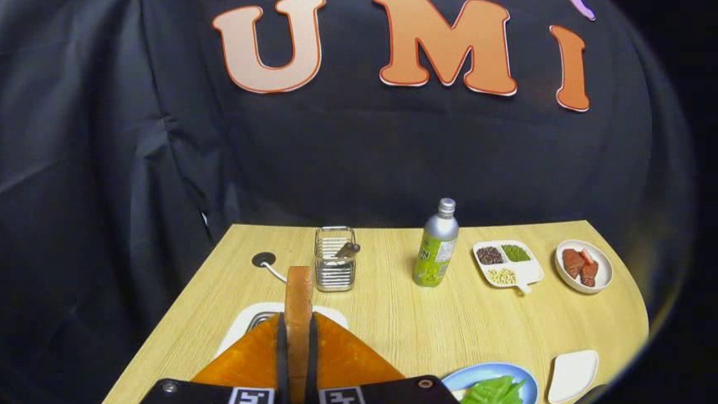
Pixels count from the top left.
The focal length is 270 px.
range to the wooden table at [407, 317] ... 43.5 cm
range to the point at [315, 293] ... 48.3 cm
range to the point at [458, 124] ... 64.5 cm
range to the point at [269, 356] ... 9.0 cm
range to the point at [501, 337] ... 37.5 cm
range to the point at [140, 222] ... 61.4 cm
